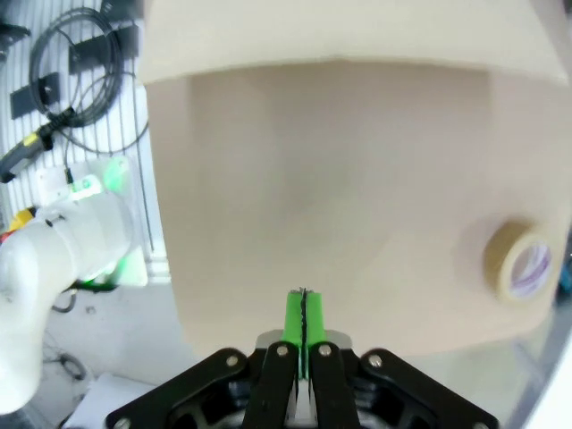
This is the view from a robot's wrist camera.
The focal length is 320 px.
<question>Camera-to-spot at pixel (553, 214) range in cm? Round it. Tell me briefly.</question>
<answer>About 37 centimetres.</answer>
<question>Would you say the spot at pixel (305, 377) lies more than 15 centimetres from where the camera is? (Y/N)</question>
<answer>N</answer>
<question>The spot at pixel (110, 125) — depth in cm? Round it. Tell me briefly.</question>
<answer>Its depth is about 50 centimetres.</answer>
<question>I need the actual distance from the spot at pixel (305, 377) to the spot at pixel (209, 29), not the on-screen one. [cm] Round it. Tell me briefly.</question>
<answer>Best guess: 22 centimetres.</answer>
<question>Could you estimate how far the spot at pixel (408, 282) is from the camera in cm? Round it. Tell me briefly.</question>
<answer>The depth is 41 centimetres.</answer>
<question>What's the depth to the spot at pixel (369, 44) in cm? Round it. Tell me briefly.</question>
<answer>Estimated at 19 centimetres.</answer>
